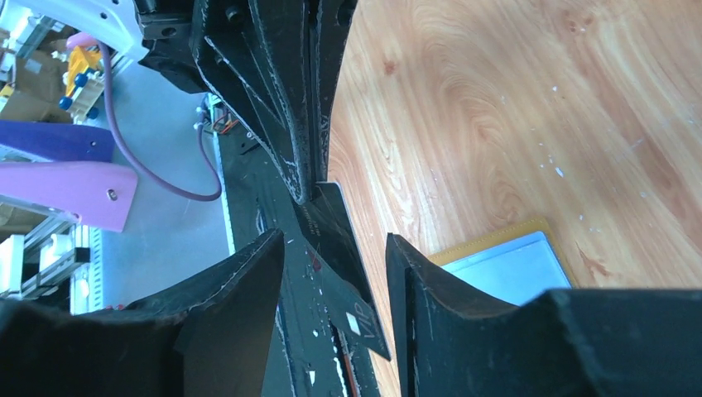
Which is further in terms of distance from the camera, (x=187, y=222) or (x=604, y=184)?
(x=187, y=222)

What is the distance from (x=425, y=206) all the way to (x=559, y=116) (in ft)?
0.43

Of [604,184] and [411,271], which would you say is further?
[604,184]

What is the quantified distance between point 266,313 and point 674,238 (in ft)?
0.89

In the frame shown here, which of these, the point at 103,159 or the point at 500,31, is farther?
the point at 103,159

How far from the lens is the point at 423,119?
0.35 meters

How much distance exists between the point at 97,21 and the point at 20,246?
2.472 feet

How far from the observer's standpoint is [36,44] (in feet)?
3.55

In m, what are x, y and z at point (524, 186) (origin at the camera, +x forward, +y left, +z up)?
(0.290, -0.145, 0.008)

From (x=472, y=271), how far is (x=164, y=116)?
56.9 cm

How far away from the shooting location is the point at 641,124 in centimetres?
25.4

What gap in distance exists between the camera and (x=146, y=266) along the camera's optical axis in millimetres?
564

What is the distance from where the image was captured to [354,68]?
0.41 m

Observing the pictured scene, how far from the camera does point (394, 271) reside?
0.402 ft

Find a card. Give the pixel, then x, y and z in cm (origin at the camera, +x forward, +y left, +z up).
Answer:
(343, 281), at (16.6, 0.2, -4.0)

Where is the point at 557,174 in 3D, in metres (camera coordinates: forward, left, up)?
(0.278, -0.166, 0.017)

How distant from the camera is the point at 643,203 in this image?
0.25m

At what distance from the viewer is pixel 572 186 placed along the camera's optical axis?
0.27m
